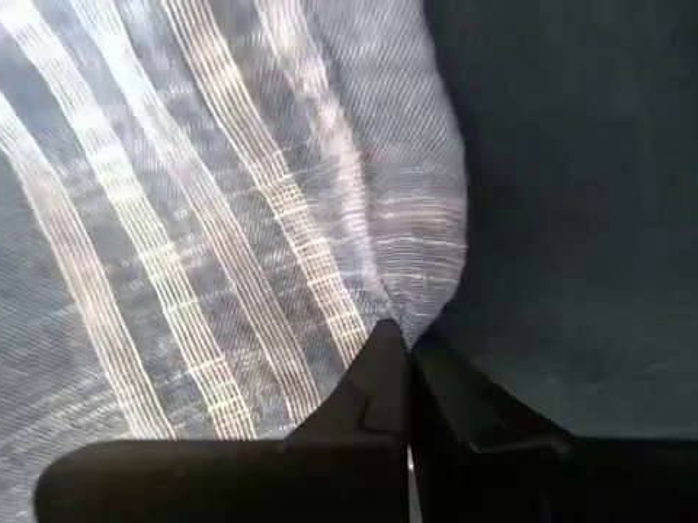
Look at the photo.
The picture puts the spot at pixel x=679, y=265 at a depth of 3.9 inches.
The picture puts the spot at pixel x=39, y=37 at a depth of 3.8 inches.
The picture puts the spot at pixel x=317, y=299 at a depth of 4.3 inches.
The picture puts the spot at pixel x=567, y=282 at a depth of 4.1 inches.
